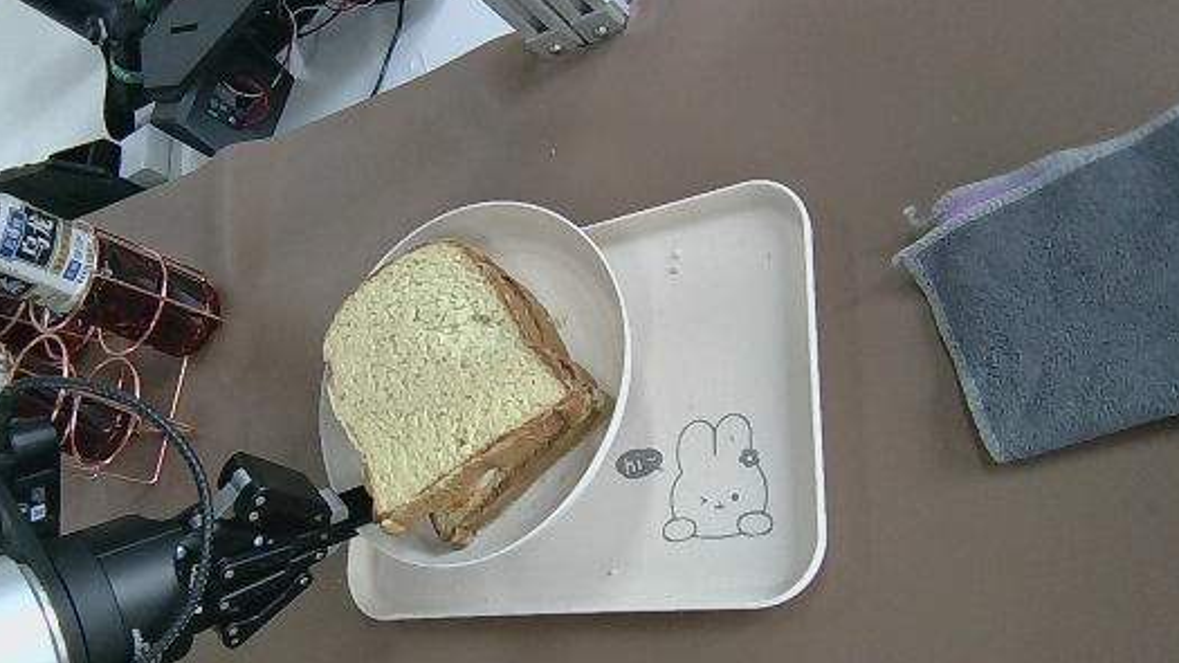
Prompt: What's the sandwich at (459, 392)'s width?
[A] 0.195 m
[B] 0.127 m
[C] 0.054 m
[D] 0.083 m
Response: B

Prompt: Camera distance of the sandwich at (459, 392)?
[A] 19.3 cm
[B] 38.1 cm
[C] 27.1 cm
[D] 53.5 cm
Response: D

